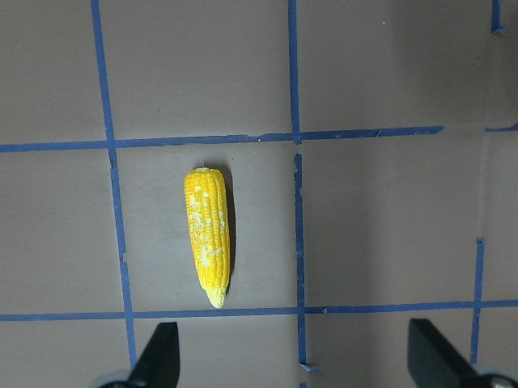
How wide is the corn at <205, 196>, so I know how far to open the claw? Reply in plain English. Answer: Measured across, the corn at <205, 196> comes to 4.8 cm.
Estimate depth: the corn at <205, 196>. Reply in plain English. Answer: Measured from the camera, the corn at <205, 196> is 44.4 cm away.
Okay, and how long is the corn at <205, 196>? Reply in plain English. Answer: At full length, the corn at <205, 196> measures close to 18.6 cm.
